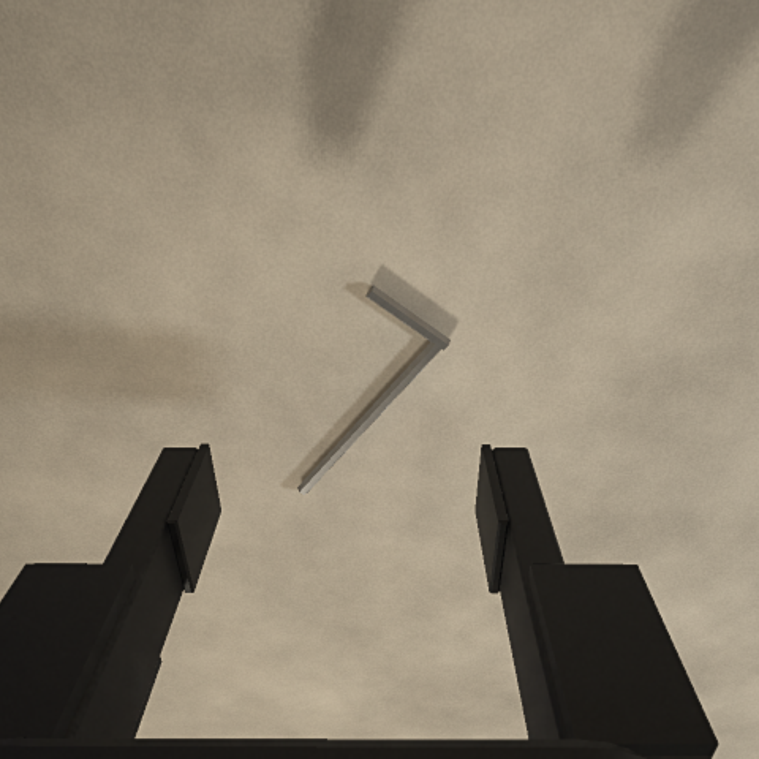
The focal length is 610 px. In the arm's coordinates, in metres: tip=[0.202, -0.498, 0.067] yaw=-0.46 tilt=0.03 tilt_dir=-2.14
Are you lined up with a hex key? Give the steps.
Hex key: at (392, 391)
Where the gripper would land: (355, 385)
Error right in the image ≈ 0.011 m
Error up in the image ≈ 0.000 m
Image right, in the arm's axes = (cos(yaw), sin(yaw)) = (cos(-0.46), sin(-0.46)) = (0.896, -0.444)
Image up, in the arm's axes = (-sin(yaw), cos(yaw)) = (0.444, 0.896)
Move = error right × image right + error up × image up = 0.011 × (0.896, -0.444) + 0.000 × (0.444, 0.896) = (0.010, -0.005) m
Target = tip + move = (0.202, -0.498) + (0.010, -0.005) = (0.212, -0.503) m
Length of the move = √(0.010² + (-0.005)²) = 0.011 m
Lined up (within 0.02 m)? 0.011 < 0.02, so yes
